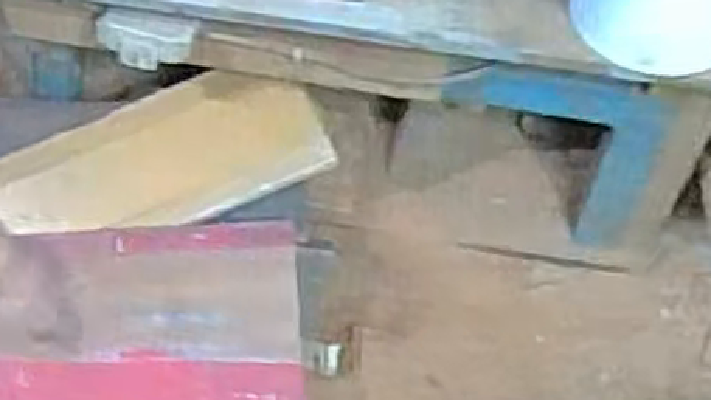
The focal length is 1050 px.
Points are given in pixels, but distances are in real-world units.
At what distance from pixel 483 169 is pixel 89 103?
578 mm

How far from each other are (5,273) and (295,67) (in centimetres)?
70.9

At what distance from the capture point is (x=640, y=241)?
157.5 cm

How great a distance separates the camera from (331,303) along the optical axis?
1512 mm

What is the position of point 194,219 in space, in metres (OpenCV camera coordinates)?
(-0.221, 0.027, 1.442)

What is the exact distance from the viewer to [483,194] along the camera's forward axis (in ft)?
5.17

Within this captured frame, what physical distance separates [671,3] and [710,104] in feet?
0.97

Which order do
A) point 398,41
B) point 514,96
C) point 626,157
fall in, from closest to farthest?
point 398,41 → point 514,96 → point 626,157

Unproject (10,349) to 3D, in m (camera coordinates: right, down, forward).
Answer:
(-0.439, 0.193, 1.310)

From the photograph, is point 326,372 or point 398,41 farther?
point 326,372

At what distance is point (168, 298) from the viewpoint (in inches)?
53.46

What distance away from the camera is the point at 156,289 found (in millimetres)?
1356

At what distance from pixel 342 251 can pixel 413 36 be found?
463mm

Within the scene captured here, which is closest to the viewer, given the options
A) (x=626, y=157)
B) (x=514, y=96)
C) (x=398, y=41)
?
(x=398, y=41)

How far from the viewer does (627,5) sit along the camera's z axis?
112.1 cm

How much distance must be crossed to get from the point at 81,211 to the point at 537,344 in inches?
26.37

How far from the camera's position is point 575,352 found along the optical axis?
156.4cm

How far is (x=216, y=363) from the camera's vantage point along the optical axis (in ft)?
4.43

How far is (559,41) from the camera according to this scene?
1.17 meters

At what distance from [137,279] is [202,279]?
8.5 centimetres

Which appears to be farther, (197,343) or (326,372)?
(326,372)

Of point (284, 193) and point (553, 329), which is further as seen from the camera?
point (553, 329)

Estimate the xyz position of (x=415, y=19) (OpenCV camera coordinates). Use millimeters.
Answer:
(64, -199, 1174)
